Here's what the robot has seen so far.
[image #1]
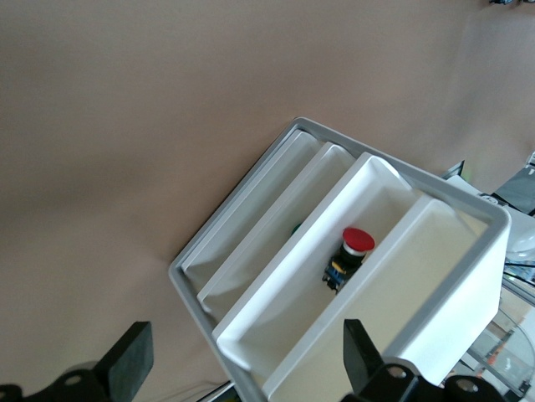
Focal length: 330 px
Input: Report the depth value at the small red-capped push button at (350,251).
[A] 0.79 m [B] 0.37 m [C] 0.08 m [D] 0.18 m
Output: [B] 0.37 m
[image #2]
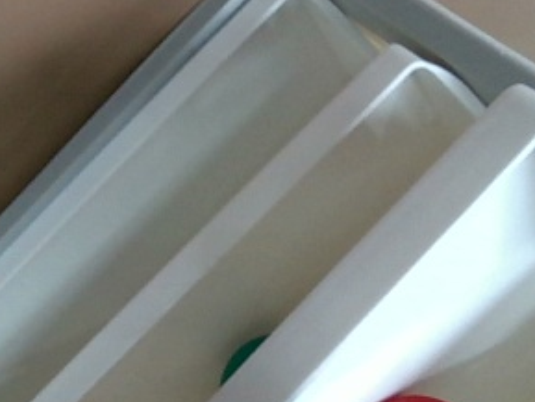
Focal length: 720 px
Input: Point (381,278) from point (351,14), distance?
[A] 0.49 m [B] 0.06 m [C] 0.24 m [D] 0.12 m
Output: [D] 0.12 m
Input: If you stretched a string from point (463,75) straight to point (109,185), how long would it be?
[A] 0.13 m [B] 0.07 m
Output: [A] 0.13 m
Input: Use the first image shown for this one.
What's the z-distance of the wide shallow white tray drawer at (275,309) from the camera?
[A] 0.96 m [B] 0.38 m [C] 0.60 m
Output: [B] 0.38 m
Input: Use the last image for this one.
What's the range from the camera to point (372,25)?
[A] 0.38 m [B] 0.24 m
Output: [B] 0.24 m
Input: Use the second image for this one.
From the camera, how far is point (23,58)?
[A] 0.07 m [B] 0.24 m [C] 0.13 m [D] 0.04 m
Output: [B] 0.24 m
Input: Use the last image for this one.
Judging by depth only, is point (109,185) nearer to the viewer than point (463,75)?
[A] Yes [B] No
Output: [B] No
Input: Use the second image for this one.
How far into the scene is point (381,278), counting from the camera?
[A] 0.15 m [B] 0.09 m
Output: [A] 0.15 m
